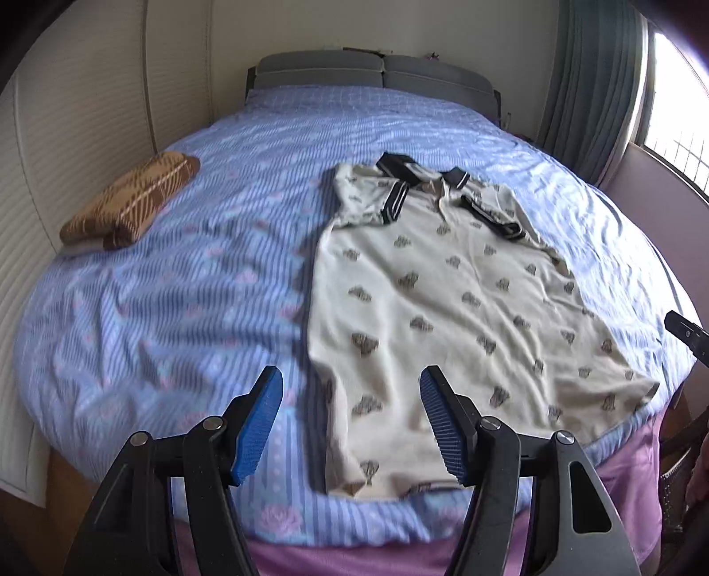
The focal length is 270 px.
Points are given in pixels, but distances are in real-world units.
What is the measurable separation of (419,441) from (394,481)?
38 millimetres

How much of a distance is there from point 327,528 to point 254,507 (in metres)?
0.037

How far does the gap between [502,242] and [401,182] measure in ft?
0.574

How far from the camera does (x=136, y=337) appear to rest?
213 millimetres

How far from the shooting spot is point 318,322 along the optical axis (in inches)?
8.60

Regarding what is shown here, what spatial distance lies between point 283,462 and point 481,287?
26.0 centimetres

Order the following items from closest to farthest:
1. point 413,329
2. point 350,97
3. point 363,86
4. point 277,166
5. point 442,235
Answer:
point 413,329, point 442,235, point 277,166, point 350,97, point 363,86

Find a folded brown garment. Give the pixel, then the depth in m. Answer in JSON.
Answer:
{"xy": [129, 205], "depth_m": 0.273}

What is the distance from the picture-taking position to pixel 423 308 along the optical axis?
10.01 inches

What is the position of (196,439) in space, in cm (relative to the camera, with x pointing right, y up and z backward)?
(-4.4, -4.0, -6.2)

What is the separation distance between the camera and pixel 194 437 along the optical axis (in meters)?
0.062

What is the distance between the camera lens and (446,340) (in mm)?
231

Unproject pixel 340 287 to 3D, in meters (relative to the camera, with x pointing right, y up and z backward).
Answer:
(-0.010, 0.012, -0.252)

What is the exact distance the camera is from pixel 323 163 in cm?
41.9

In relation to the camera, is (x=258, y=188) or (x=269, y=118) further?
(x=269, y=118)

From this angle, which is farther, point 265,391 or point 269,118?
point 269,118

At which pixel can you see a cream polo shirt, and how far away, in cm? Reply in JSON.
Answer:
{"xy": [448, 301], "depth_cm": 25.9}

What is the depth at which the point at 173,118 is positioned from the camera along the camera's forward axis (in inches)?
47.29

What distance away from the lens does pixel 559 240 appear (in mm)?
358
